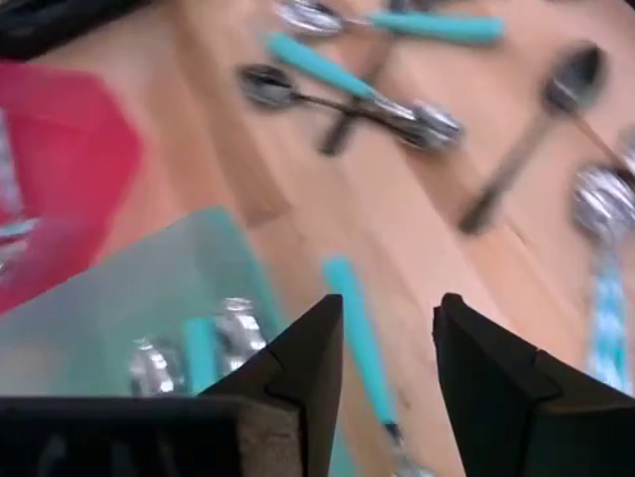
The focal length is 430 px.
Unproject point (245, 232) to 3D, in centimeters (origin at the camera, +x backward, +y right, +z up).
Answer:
(-32.7, -5.3, 0.4)

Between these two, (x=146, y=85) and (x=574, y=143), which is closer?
(x=574, y=143)

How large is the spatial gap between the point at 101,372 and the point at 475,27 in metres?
0.385

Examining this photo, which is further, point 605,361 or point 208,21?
point 208,21

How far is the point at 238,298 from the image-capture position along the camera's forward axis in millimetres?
305

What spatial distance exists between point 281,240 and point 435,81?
180 millimetres

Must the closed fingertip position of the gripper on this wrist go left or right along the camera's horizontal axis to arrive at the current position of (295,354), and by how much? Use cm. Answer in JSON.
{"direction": "left", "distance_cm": 2.2}

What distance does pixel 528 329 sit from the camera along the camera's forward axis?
260mm

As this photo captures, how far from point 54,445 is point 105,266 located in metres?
0.334

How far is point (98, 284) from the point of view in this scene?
33.4 cm

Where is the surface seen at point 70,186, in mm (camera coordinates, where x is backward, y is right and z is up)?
(-363, -200, 43)

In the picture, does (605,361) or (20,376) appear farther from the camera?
(20,376)

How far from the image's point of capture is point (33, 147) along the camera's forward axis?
0.398 metres

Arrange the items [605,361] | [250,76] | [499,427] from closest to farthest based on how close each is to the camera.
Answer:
[499,427], [605,361], [250,76]

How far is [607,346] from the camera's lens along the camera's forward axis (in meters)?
0.240

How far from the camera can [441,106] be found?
333 millimetres

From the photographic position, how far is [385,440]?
25.4 cm

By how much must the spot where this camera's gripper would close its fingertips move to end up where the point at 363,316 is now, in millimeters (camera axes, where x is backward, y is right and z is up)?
(-172, 12, -32)

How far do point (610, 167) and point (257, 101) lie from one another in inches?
10.95

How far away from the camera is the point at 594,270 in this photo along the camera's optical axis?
263 millimetres

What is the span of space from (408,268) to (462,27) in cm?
20.7

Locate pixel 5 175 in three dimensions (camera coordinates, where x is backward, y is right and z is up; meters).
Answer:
(-0.390, -0.269, 0.054)

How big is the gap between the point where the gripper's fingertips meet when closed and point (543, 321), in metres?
0.199

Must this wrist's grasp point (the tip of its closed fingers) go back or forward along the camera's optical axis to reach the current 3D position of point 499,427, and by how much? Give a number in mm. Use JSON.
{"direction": "back", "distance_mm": 38}

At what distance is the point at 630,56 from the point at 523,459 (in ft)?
1.223

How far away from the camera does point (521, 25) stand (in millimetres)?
346

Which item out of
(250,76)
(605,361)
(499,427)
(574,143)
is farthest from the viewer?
(250,76)
